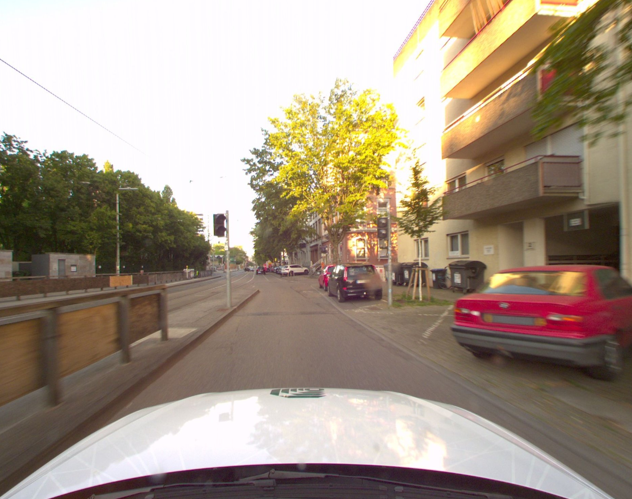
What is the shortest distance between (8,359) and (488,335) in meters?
5.23

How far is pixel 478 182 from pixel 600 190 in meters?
3.93

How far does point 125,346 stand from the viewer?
448cm

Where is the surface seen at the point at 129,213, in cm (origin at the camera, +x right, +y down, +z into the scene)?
(-2492, -476, 4218)

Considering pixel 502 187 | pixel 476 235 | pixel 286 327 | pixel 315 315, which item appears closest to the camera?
pixel 286 327

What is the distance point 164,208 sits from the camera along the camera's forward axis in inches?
1925

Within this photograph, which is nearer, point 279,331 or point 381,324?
point 279,331

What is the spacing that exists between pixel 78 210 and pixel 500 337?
41287 millimetres

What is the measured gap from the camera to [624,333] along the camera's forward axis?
4.72 metres

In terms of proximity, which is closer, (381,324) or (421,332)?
(421,332)

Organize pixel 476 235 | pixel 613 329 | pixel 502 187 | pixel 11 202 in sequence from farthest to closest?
pixel 11 202, pixel 476 235, pixel 502 187, pixel 613 329

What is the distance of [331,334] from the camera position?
7.23 metres

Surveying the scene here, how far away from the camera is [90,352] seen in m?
3.79

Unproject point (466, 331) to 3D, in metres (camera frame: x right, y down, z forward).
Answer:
(2.04, 1.12, 4.65)

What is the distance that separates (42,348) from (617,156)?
13.4 metres

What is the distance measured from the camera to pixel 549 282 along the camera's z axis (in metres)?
4.41

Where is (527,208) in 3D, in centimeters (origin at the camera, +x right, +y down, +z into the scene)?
(771, -148, 1284)

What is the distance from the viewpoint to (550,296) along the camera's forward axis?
4.17 metres

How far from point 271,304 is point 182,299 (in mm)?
4936

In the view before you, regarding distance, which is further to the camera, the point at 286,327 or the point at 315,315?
the point at 315,315

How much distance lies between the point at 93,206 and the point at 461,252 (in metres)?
41.0

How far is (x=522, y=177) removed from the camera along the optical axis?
11205mm

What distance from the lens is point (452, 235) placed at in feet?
58.2
